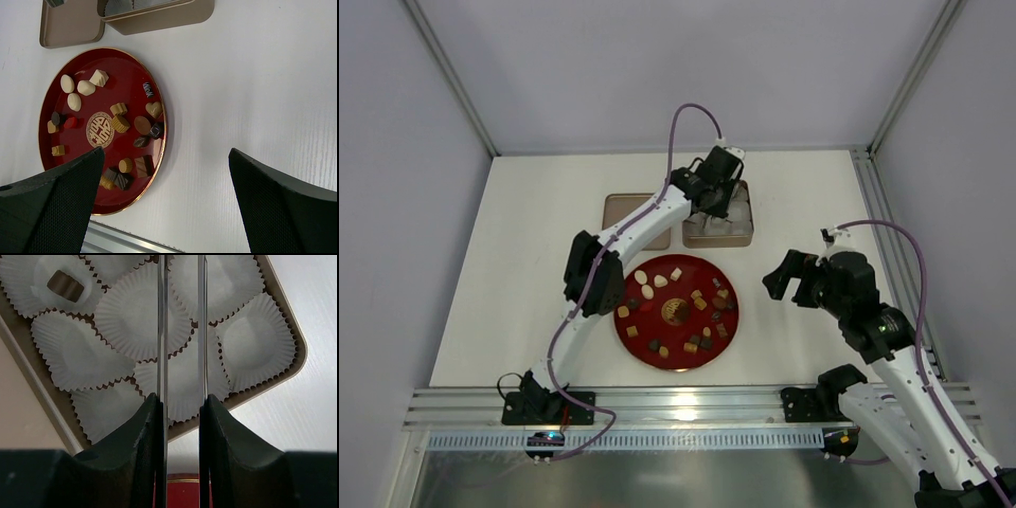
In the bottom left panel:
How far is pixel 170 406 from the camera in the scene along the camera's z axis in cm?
25.2

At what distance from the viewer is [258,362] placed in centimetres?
24.8

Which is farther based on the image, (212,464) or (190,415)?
(190,415)

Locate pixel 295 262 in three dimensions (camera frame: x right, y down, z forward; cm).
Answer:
(11.2, -10.6, 24.1)

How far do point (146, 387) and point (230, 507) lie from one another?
17.8 cm

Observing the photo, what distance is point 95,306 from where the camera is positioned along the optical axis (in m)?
0.229

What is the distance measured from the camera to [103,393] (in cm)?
25.5

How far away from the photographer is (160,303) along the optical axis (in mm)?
236

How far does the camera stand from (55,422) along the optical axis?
27.4 cm

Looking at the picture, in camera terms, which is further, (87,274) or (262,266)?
(87,274)

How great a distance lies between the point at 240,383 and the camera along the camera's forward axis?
0.780 feet

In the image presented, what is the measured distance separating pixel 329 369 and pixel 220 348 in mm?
115

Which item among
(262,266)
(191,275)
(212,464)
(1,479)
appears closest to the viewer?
(1,479)

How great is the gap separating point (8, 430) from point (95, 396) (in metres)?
0.096

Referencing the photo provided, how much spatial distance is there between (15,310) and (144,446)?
0.624ft

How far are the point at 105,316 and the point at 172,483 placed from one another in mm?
166

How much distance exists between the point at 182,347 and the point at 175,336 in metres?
0.013

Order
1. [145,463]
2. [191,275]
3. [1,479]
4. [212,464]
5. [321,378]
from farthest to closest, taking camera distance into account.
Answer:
1. [321,378]
2. [191,275]
3. [212,464]
4. [145,463]
5. [1,479]

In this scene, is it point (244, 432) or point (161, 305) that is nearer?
point (244, 432)

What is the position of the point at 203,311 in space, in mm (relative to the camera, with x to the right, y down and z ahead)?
(29, -57, 228)

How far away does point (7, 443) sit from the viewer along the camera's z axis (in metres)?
0.281

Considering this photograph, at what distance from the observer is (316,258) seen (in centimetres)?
23.9

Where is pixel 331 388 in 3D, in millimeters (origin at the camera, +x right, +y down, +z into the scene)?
(155, 7, 261)
